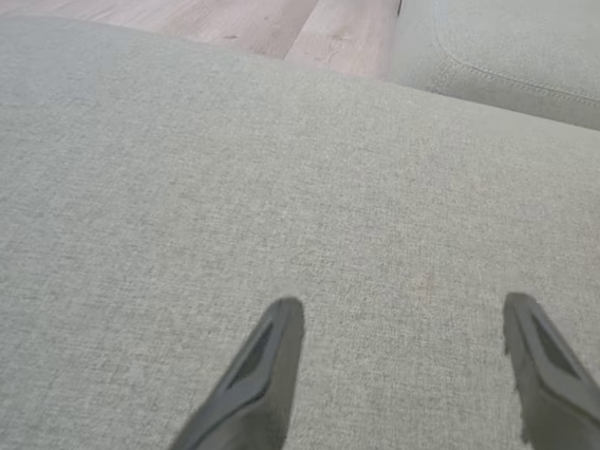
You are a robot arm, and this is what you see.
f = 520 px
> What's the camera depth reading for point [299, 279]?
Around 22.5 cm
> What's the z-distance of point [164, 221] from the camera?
Around 24.8 cm
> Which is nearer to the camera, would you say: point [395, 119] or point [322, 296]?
Point [322, 296]
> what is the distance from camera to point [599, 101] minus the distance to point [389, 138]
Around 24.7 cm
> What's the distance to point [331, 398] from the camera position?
Around 18.3 cm
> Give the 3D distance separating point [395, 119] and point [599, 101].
Around 37.3 cm
